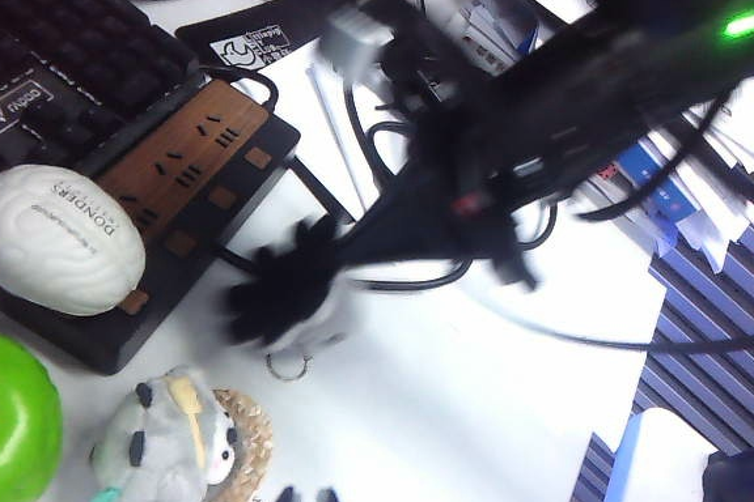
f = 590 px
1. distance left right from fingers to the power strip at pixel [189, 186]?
left 3.8 inches
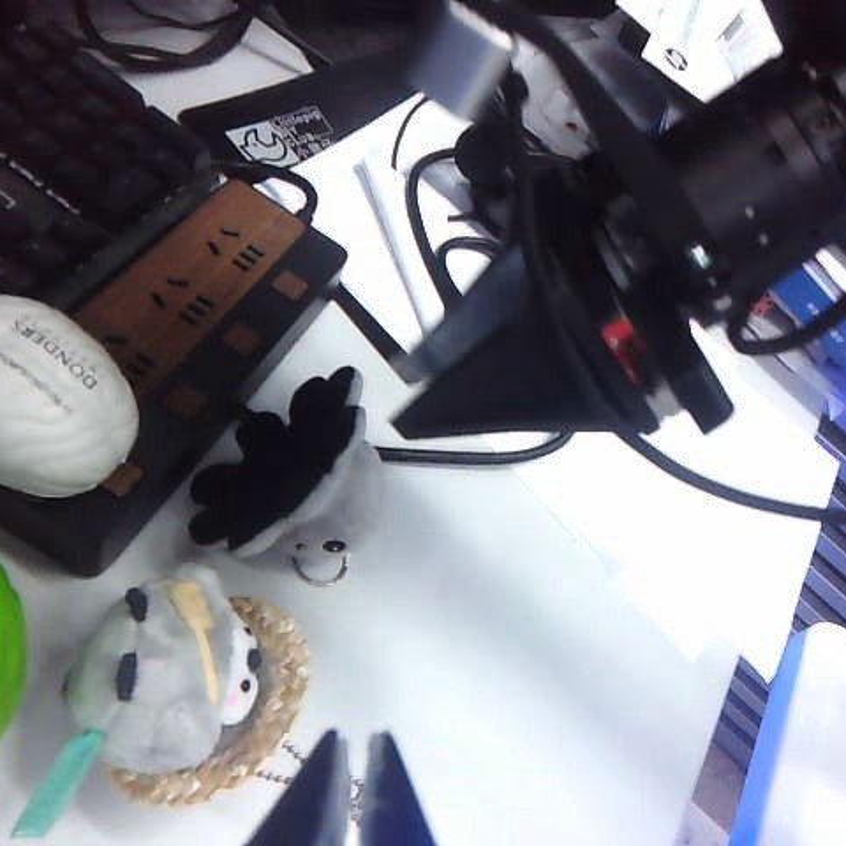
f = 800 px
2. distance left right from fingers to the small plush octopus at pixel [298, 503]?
left 1.7 inches
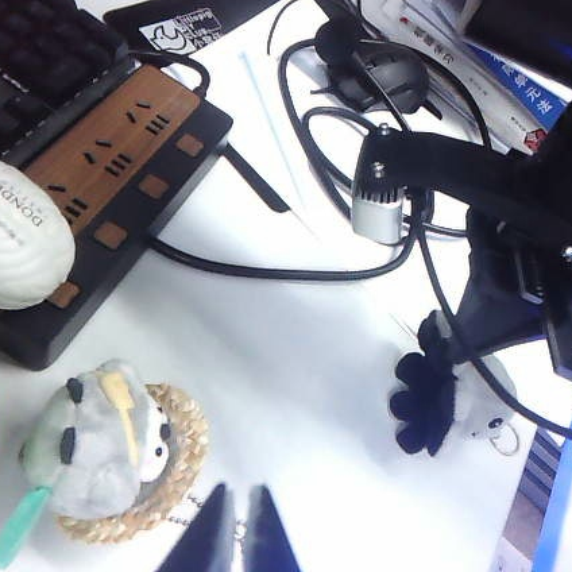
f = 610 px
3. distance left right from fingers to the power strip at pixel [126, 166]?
left 3.7 inches
